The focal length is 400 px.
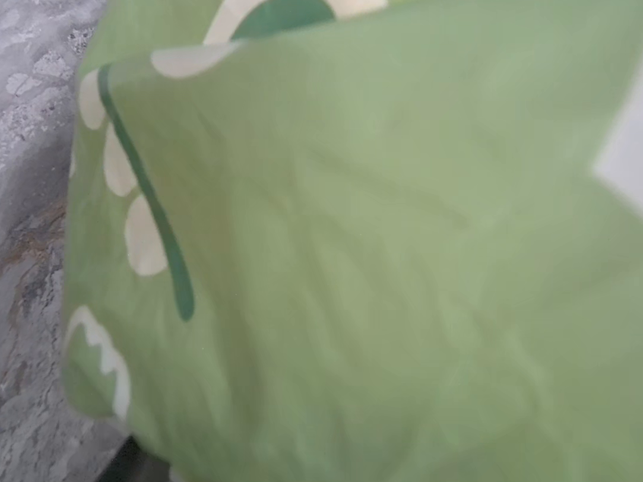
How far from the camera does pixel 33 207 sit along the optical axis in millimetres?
157

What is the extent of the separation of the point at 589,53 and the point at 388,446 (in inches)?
2.15

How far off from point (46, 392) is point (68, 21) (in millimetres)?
165

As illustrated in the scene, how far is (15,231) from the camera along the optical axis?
15.4cm

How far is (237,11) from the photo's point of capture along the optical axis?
0.078m

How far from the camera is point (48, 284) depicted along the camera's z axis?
0.496 ft

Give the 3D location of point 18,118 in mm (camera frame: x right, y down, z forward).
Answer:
(-143, -54, 164)

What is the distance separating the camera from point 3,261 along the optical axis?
0.150 m

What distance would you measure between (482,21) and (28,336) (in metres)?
0.177

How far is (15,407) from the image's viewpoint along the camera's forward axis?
14.0 cm

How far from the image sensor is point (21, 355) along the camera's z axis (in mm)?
144

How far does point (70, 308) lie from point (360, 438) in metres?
0.069

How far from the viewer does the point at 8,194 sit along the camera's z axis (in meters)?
0.156

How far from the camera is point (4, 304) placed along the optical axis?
0.147m

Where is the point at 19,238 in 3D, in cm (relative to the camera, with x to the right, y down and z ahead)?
(-13.0, -0.1, 15.3)

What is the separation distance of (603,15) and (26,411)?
0.627 ft

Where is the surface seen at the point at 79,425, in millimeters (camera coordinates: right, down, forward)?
(-91, 65, 142)
